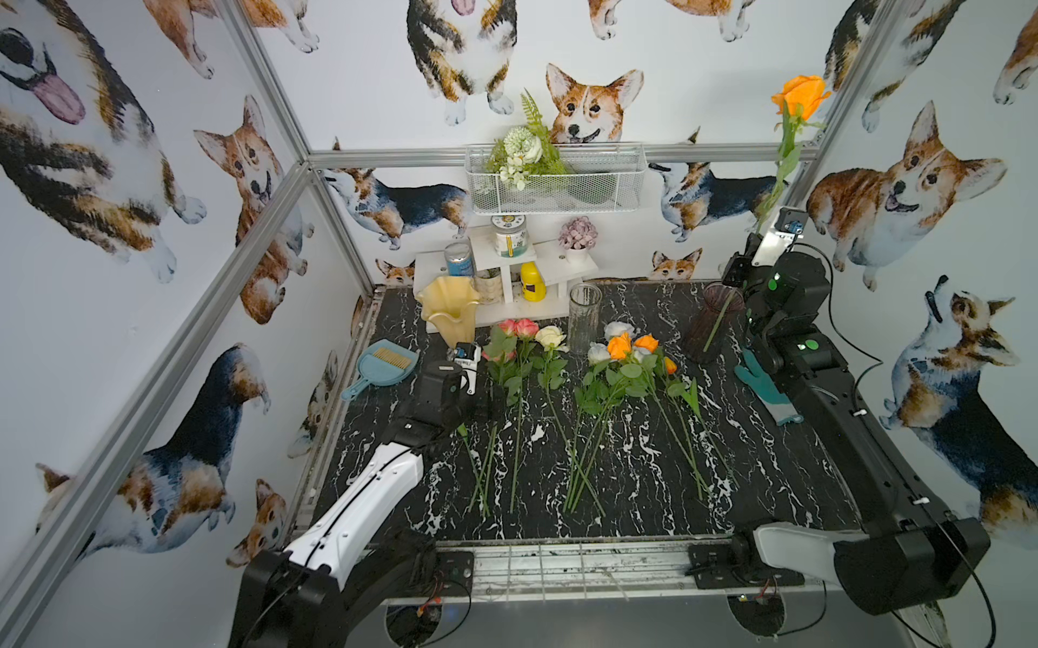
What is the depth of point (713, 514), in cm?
82.3
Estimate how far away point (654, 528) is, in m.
0.806
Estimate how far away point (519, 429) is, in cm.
93.9
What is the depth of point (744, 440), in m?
0.919
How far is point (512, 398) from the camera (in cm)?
98.9
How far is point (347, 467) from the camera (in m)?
0.891
